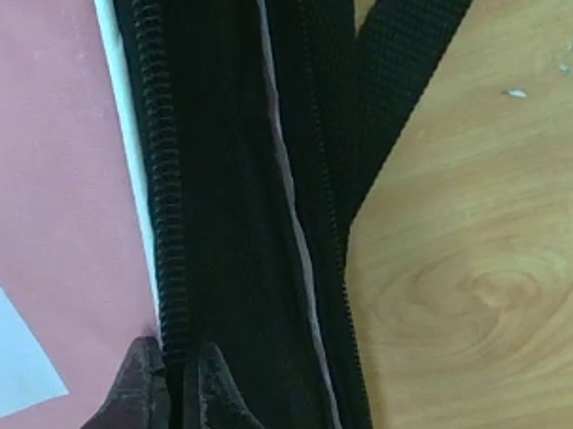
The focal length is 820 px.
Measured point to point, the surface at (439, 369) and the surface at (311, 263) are 47 mm apart.
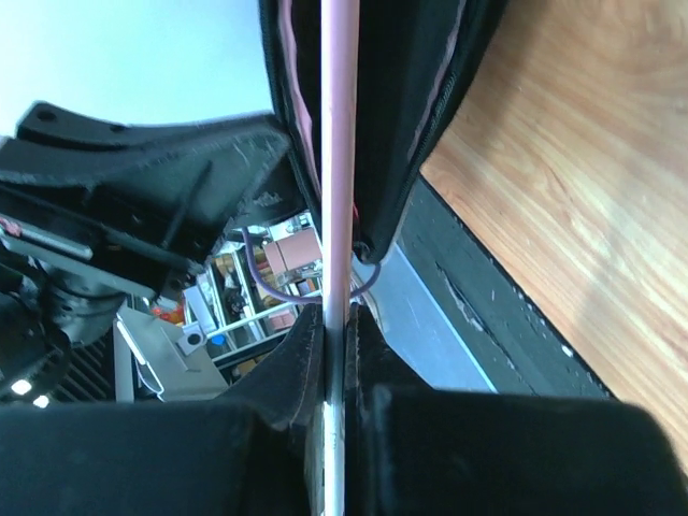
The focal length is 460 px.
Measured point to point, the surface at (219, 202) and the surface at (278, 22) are 88 mm apart.
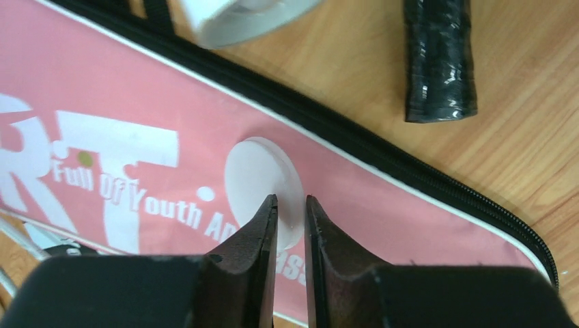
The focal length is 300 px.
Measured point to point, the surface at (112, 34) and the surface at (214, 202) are 112 mm apart.
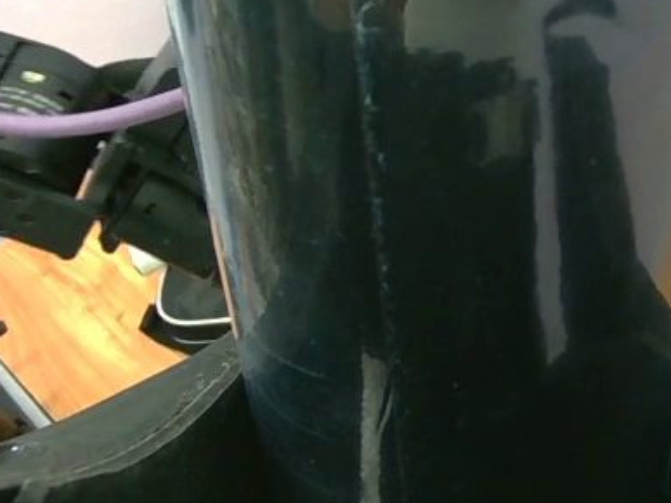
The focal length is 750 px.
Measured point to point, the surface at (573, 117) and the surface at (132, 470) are 53 mm apart.
